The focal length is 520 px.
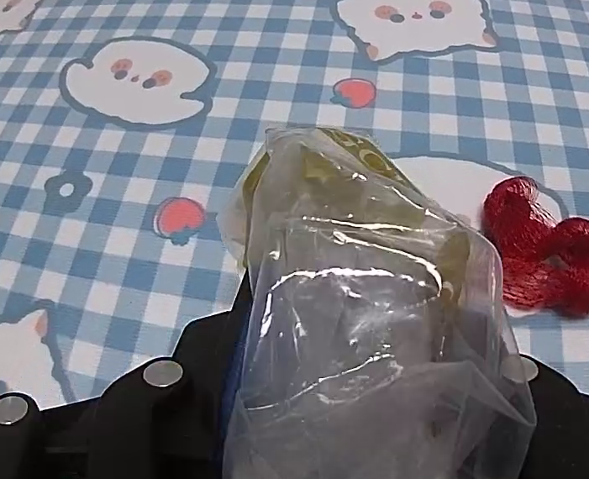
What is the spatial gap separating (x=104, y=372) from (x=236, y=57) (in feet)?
0.64

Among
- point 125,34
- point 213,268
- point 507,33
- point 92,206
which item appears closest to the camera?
point 213,268

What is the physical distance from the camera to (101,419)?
0.07m

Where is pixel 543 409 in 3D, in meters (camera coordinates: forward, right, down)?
(0.069, 0.037, 0.027)

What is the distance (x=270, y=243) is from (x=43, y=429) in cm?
5.2

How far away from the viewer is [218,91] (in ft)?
0.93

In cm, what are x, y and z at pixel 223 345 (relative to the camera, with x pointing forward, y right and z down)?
(8.8, -1.2, 1.8)

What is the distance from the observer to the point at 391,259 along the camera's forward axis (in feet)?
0.28

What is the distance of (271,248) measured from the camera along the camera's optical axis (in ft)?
0.30

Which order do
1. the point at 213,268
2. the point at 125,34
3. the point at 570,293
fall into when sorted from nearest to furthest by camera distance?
the point at 570,293
the point at 213,268
the point at 125,34

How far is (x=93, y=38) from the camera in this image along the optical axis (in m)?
0.32

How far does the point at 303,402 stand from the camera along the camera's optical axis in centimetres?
7.5

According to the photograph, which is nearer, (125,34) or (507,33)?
(507,33)

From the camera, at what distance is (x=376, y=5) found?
31.3 centimetres

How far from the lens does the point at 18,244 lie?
241mm

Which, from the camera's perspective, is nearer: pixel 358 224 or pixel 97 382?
pixel 358 224

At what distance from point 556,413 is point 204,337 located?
0.06 metres

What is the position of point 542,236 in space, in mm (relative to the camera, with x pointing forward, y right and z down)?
(193, 100, 1)

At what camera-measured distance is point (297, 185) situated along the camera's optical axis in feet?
0.31

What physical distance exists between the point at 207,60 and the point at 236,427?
0.860ft

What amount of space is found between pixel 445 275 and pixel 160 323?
0.523ft

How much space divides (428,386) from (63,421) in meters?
0.06

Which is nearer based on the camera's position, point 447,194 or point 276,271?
point 276,271
